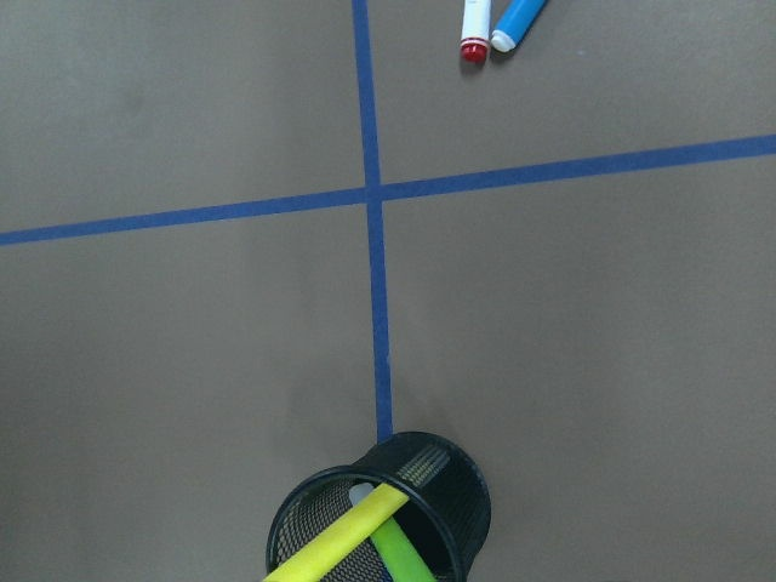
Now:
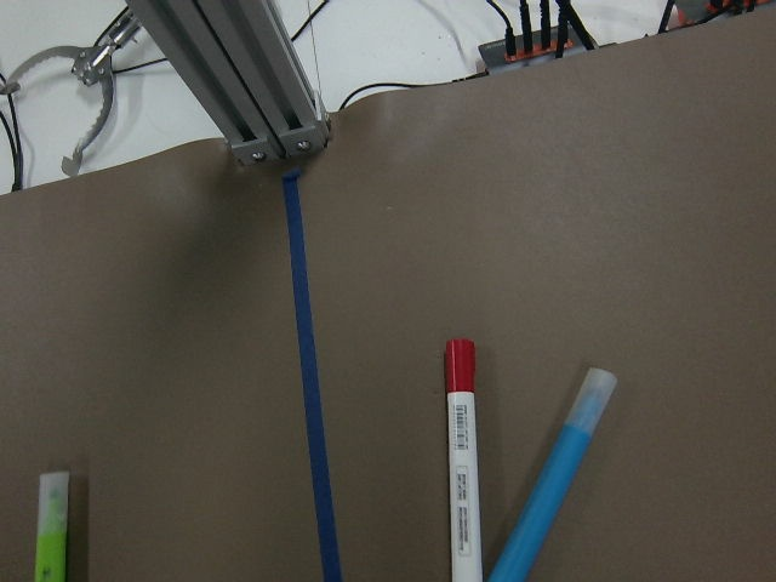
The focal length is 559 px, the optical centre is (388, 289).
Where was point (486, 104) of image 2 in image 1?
out of view
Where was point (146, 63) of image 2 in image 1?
out of view
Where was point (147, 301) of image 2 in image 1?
out of view
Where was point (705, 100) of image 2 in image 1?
out of view
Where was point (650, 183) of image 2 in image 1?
out of view
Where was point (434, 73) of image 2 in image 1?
out of view
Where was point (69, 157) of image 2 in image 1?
out of view
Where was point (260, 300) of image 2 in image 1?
out of view
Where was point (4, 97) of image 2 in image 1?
out of view
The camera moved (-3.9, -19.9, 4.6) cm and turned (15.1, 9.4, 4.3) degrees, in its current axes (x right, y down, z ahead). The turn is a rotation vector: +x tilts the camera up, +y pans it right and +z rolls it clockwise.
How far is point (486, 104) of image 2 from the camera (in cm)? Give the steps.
Match in image 1: out of view, so can't triangulate
Estimated depth ~ 38.2 cm
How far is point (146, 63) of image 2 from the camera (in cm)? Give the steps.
Match in image 1: out of view, so can't triangulate
Estimated depth ~ 57.9 cm
